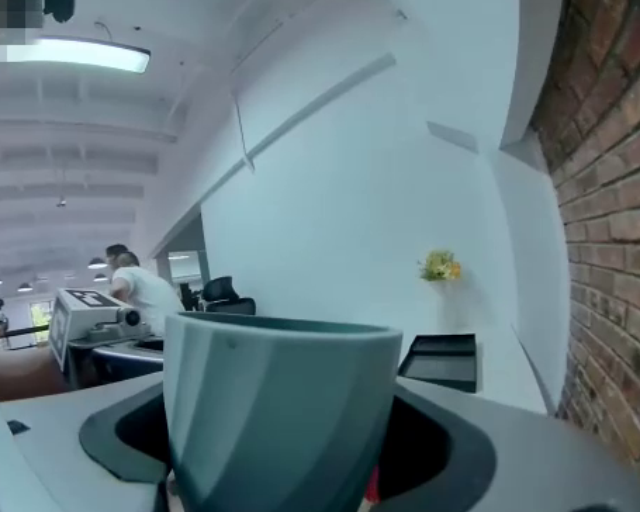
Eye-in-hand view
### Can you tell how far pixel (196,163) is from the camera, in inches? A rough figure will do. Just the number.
78

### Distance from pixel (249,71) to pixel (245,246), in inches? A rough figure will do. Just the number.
61

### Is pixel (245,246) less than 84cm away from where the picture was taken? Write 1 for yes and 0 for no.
0

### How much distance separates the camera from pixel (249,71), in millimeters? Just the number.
1435

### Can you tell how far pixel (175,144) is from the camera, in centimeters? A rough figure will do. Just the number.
235

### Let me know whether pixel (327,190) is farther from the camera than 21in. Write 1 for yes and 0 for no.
1

